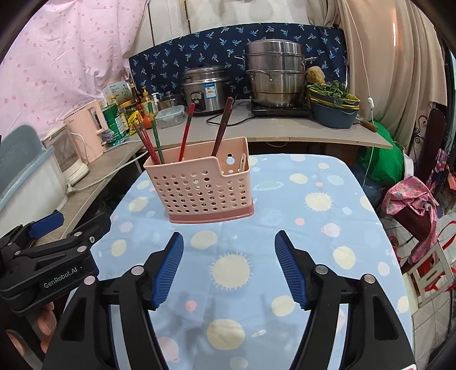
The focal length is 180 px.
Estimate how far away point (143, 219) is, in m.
0.392
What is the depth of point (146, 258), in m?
0.305
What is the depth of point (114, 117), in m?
0.663
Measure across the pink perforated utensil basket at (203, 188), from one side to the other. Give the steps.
Physical span: about 16.0 cm
Edges: (194, 144), (205, 222)
Span in pixels = sqrt((205 - 194)^2 + (222 - 144)^2) = 79 px
